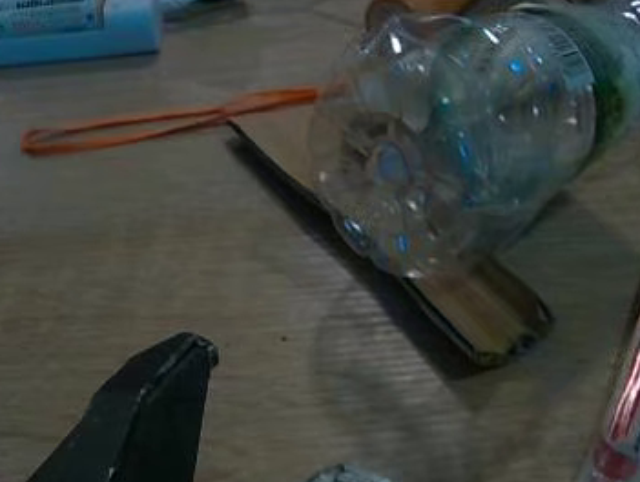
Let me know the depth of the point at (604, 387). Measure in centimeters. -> around 20.3 centimeters
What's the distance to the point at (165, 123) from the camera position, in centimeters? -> around 33.2 centimeters
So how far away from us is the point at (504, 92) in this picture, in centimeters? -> around 19.7 centimeters
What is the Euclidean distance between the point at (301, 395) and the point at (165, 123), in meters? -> around 0.165 meters
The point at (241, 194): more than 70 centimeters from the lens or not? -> no
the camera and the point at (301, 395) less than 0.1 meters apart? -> no
